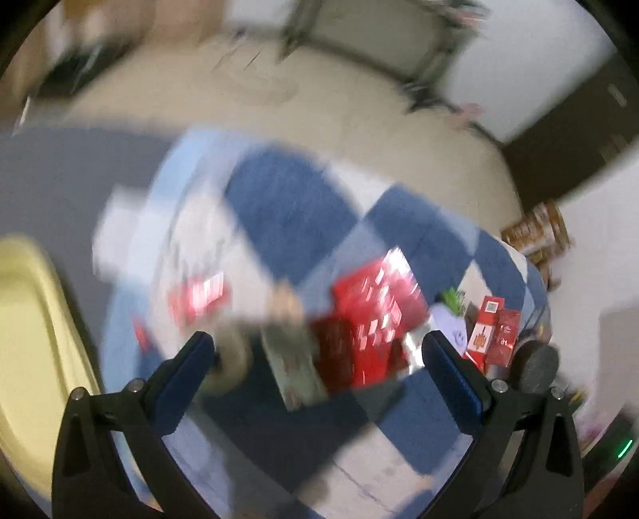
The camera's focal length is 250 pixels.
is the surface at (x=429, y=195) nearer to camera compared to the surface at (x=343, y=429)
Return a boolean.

false

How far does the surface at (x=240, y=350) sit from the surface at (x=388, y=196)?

0.200 meters

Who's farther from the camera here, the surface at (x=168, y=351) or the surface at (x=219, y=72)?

the surface at (x=219, y=72)

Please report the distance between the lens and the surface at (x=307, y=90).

1.000 meters

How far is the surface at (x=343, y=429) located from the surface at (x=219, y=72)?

1.418 meters

